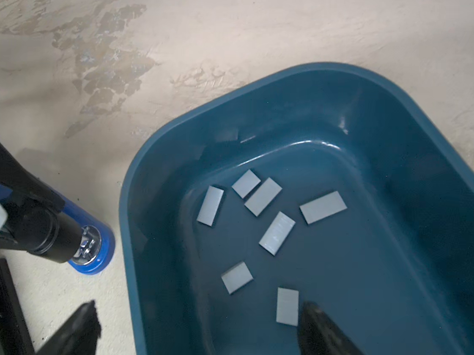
TCP lateral offset to the dark teal tray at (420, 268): right 0.130 metres
the dark teal tray offset from the jaw tips along pointing direction: 0.058 metres
